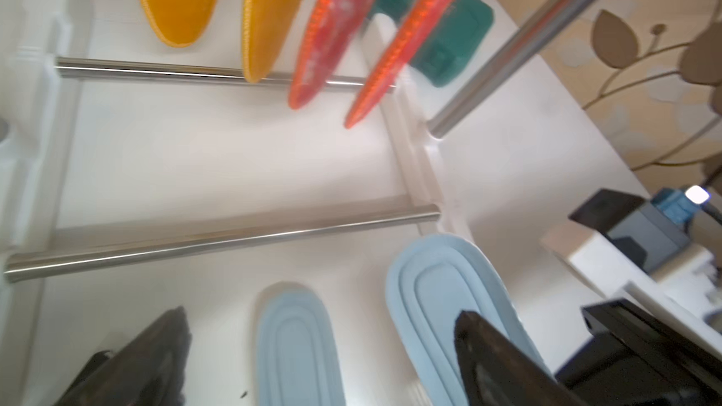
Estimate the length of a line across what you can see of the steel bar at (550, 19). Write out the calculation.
Real span ≈ 2.0 cm
Opposite edges: (540, 8), (561, 30)
Apparent span = √((561 − 540)² + (30 − 8)²) = 30 px
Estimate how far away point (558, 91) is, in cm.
53.5
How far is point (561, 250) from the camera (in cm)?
15.4
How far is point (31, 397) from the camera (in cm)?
17.7
